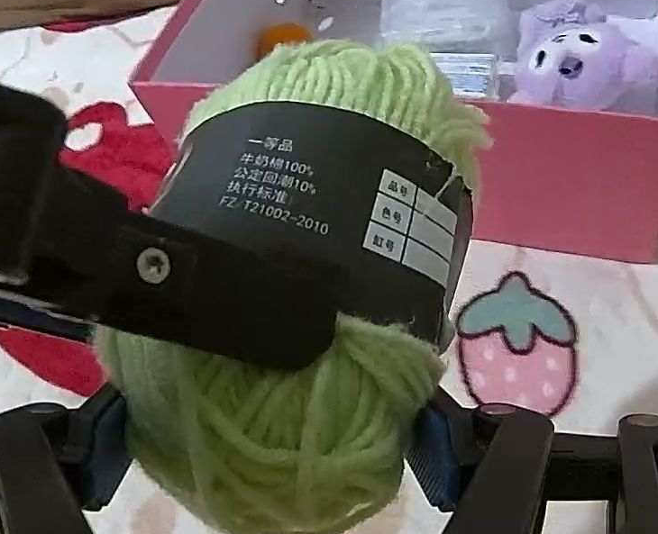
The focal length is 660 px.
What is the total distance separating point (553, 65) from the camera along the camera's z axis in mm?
366

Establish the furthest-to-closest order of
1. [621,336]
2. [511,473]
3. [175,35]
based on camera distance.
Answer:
[175,35]
[621,336]
[511,473]

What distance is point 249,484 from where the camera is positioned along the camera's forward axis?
0.351 feet

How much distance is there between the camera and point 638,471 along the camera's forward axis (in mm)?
77

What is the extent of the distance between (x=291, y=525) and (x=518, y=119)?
0.209 metres

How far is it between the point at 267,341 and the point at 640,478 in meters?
0.056

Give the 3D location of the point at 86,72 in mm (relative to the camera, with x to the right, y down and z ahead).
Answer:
(-213, -172, 550)

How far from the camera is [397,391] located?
0.367 ft

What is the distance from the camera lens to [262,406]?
0.345 feet

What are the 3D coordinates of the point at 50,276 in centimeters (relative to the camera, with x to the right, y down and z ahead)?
(-3.4, 0.1, 7.9)

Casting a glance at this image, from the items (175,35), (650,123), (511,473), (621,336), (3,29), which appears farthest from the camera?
(3,29)

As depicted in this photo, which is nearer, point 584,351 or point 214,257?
point 214,257

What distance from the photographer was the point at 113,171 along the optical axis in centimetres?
46.4

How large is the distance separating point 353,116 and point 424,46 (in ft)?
1.089

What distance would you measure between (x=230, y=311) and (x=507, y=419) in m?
0.044

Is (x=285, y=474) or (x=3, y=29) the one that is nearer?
(x=285, y=474)

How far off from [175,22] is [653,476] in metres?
0.371

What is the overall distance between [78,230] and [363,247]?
0.053 meters

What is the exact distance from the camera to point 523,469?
0.266ft

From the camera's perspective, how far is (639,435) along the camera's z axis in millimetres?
86

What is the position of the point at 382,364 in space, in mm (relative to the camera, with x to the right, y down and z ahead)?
(9, 16, 111)

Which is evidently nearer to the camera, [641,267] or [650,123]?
[650,123]

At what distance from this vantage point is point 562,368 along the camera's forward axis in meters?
0.305
